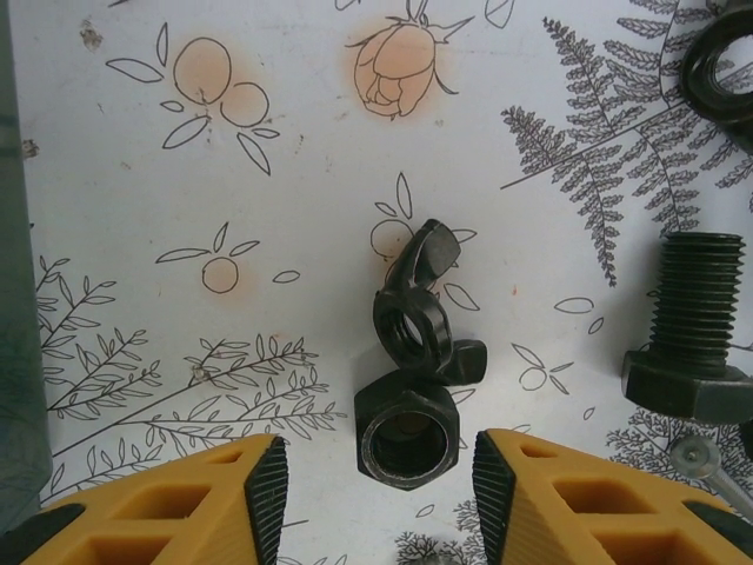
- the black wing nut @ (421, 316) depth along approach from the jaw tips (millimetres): 11
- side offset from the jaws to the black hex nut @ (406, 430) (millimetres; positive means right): +7
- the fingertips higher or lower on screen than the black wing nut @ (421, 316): lower
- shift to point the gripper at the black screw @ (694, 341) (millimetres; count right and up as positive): (+68, +17)
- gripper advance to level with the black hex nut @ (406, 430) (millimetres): 20
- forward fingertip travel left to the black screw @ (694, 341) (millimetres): 16
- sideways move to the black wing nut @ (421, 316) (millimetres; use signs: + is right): +8
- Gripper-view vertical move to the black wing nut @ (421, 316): up
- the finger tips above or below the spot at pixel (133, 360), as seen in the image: below
